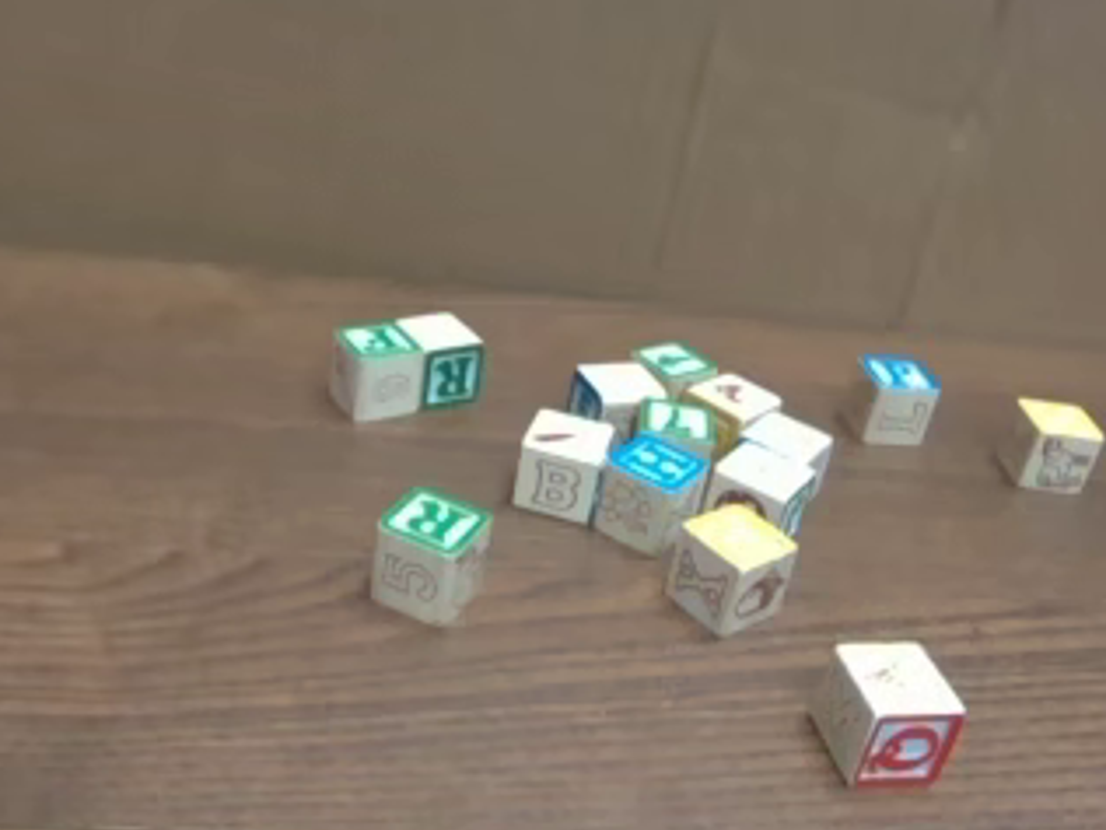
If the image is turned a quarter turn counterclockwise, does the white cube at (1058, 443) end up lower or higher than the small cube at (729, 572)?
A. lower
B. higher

B

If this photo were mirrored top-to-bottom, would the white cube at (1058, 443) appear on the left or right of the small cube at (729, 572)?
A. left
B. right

B

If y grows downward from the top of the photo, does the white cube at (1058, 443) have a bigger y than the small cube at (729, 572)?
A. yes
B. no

B

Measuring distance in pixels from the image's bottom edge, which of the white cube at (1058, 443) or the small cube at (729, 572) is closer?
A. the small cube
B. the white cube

A

